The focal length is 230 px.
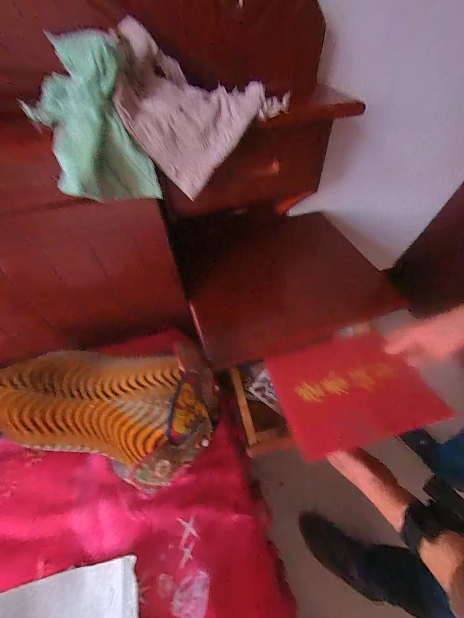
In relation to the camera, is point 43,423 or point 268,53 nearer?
point 43,423

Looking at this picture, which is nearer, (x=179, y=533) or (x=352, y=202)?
(x=179, y=533)

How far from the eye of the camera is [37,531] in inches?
11.10

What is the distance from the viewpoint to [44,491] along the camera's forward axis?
0.302 meters

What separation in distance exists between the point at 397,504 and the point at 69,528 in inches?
17.01

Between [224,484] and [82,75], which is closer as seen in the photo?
[82,75]

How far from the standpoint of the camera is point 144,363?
0.353 metres

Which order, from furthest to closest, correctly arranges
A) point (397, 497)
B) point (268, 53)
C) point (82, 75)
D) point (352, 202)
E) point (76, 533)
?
point (352, 202), point (268, 53), point (397, 497), point (76, 533), point (82, 75)

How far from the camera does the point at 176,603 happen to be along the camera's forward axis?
25.6cm

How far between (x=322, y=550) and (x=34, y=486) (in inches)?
30.71

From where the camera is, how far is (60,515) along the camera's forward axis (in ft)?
0.953

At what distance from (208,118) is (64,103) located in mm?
169

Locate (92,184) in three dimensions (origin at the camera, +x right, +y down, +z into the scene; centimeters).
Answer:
(-15.0, -13.4, 24.3)

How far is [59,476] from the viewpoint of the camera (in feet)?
1.019

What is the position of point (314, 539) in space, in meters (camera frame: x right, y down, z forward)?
(0.245, 0.688, 0.673)

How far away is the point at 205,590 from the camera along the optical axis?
26.5 centimetres

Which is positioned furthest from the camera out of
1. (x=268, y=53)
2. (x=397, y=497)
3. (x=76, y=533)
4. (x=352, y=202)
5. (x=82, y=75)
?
(x=352, y=202)

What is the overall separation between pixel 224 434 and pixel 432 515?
30.6 cm

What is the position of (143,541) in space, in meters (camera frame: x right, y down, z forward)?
(-0.108, 0.284, 0.275)

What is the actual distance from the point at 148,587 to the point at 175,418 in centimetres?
18.6

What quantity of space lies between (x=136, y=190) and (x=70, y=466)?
15.22 inches

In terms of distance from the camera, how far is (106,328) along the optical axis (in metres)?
0.422

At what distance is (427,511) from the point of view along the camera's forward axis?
0.971ft
